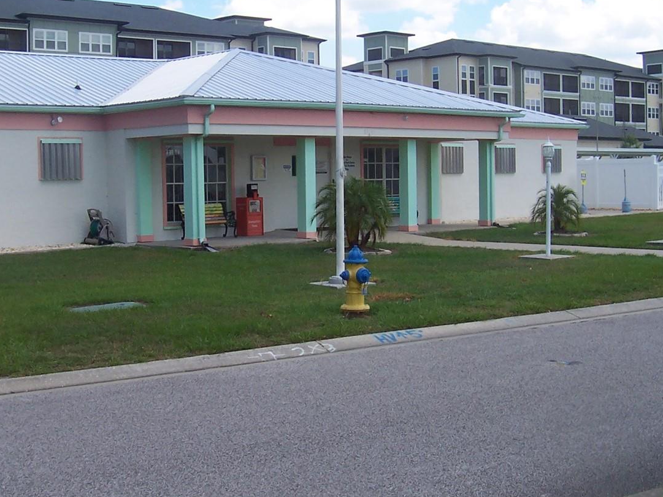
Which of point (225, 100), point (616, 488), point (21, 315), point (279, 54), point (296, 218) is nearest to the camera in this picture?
point (616, 488)

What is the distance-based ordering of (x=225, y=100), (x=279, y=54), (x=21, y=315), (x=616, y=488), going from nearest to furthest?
(x=616, y=488)
(x=21, y=315)
(x=225, y=100)
(x=279, y=54)

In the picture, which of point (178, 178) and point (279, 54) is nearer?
point (178, 178)

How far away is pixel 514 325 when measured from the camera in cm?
1214

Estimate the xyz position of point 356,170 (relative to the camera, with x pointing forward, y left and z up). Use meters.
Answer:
(28.10, -0.70, 2.24)

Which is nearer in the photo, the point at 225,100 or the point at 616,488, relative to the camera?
the point at 616,488

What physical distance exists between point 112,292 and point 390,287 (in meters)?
4.16

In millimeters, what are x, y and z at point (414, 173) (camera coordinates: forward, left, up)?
(26336, -2227, 2017)

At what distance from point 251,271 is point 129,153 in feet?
23.5

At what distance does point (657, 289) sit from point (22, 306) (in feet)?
30.1

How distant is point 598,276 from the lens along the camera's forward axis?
52.7 feet

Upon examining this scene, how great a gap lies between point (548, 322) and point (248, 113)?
457 inches

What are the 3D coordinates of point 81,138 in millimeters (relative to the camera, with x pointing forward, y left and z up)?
(23120, 5967, 2625)

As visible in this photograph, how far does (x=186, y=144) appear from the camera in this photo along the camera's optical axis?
71.2 feet

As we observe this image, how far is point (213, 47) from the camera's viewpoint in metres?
68.5

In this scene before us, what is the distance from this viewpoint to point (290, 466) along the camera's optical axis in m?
6.38

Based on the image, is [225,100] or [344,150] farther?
[344,150]

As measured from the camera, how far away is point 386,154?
29.0 m

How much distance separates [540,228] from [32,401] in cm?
2020

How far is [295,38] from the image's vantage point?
247 ft

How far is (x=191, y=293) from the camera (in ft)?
46.2

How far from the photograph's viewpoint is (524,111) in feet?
108

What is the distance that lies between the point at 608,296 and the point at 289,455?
8.61 m
